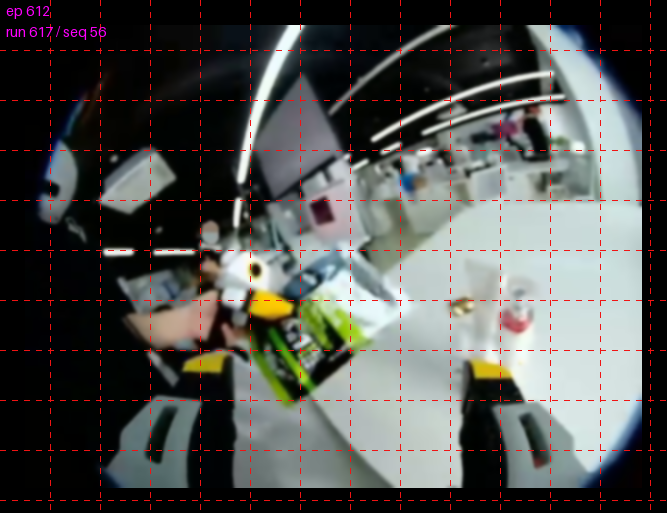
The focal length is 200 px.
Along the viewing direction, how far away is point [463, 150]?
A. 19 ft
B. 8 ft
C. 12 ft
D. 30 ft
C
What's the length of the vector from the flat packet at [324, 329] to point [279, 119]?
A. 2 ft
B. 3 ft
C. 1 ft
B
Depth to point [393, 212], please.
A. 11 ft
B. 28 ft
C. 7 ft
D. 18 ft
A
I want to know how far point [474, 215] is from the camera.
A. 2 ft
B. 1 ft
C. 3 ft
C
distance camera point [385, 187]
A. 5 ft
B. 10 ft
B
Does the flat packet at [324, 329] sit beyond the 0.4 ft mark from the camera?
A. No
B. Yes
B
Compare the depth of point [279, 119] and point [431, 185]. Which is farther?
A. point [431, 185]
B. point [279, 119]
A
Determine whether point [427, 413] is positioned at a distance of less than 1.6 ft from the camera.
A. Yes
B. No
A
